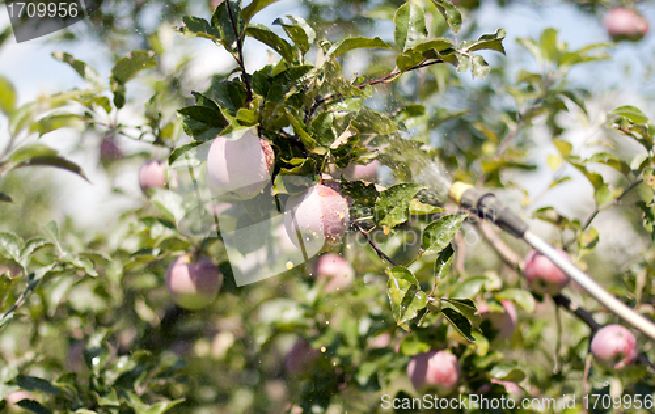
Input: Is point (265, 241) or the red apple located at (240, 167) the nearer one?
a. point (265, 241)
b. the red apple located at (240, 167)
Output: b.
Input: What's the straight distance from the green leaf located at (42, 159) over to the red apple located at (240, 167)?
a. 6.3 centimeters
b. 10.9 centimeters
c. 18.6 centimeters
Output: c.
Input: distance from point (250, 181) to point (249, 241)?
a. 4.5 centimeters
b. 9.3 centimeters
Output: b.
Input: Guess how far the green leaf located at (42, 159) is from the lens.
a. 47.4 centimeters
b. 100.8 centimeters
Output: a.
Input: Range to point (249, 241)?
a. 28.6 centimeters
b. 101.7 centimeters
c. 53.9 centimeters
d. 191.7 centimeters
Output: c.
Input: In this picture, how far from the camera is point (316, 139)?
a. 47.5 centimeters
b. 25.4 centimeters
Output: a.
